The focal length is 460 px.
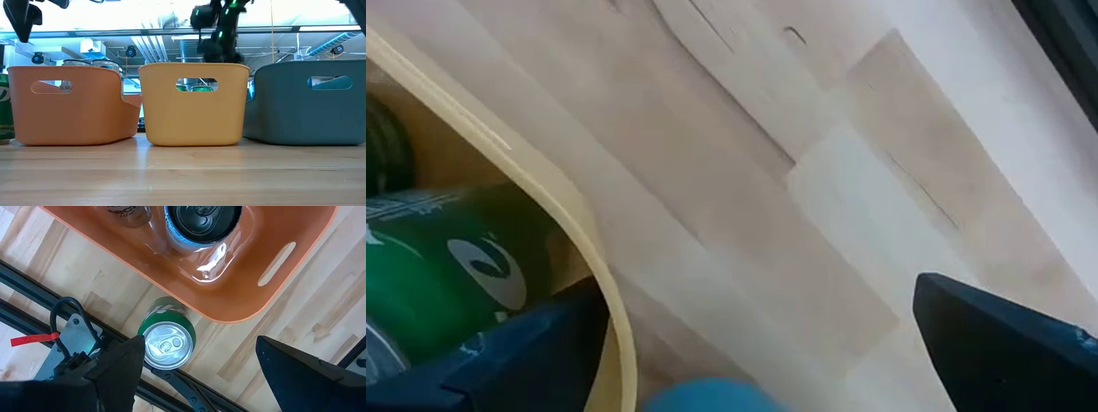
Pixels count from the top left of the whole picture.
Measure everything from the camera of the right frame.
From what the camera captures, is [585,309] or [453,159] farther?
[453,159]

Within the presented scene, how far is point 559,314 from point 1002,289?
0.765ft

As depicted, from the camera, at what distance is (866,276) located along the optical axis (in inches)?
8.85

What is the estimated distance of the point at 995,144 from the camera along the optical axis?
227 millimetres

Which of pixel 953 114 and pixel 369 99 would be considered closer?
pixel 369 99

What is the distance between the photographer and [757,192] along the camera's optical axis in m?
0.210

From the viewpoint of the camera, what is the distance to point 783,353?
0.223m

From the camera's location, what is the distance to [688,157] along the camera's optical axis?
203mm

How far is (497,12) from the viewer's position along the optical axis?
0.600 ft

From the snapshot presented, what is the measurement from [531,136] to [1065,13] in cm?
24.1

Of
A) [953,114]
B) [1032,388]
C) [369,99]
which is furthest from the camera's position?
[953,114]

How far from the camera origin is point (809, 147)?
0.212 metres

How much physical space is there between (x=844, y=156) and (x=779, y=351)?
0.098m

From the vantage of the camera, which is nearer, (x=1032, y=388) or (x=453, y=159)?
(x=1032, y=388)

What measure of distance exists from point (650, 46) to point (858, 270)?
0.456 ft

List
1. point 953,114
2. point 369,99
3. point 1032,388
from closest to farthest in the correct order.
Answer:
point 1032,388, point 369,99, point 953,114

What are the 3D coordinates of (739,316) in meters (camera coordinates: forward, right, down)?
(0.216, 0.004, 0.051)

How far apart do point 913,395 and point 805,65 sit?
6.90 inches

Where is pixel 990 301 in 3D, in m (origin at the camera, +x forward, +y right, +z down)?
(0.088, 0.050, 0.018)

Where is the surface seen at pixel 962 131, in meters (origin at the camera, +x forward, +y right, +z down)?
(0.223, 0.111, -0.035)

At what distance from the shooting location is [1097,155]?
0.780 feet

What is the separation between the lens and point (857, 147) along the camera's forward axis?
0.215 meters

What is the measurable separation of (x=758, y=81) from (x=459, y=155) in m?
0.127
